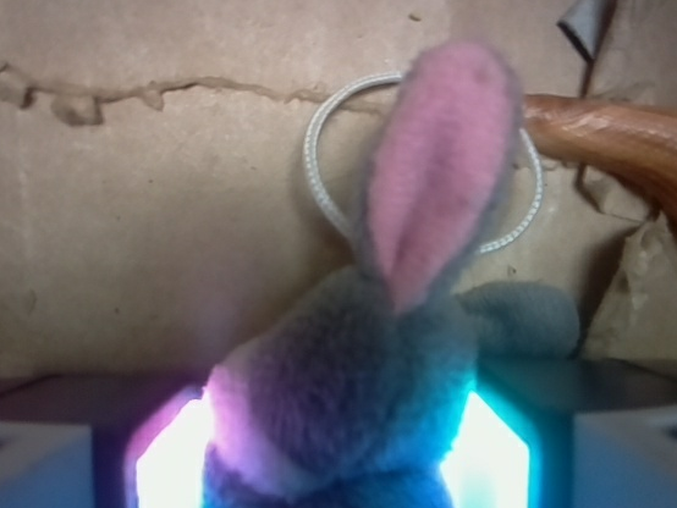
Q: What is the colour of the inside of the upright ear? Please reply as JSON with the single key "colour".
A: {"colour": "pink"}
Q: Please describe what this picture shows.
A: A grey plush animal with long ears, one raised to show a pink lining, is positioned between brightly lit gripper fingers in front of a torn brown cardboard-like surface, with a loop of pale cord and a brown wood-like object nearby.
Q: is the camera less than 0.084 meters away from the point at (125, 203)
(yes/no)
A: yes
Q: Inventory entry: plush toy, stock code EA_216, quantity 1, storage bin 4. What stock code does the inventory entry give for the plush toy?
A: EA_216
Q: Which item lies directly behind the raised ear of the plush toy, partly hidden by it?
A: A pale cord loop
